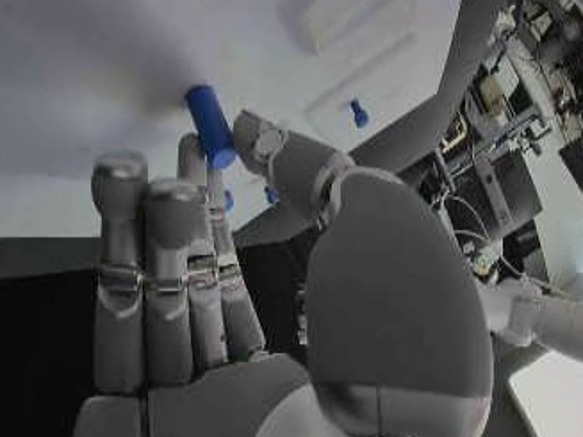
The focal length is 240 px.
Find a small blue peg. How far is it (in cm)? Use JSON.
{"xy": [209, 125], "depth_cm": 11.6}
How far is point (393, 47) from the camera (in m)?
0.16
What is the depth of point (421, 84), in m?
0.24
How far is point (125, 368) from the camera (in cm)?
6.7
